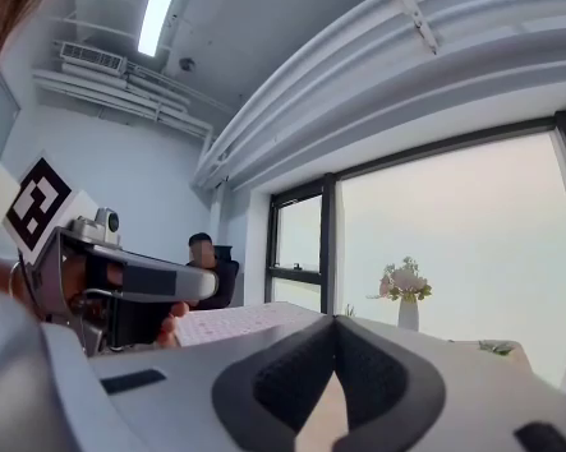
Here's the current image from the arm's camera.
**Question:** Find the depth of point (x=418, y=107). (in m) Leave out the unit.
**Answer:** 0.755

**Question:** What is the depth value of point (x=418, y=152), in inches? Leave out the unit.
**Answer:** 38.8

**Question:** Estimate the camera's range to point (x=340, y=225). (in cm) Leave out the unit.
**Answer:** 153.1

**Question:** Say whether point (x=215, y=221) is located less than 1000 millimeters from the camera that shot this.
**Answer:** Nope

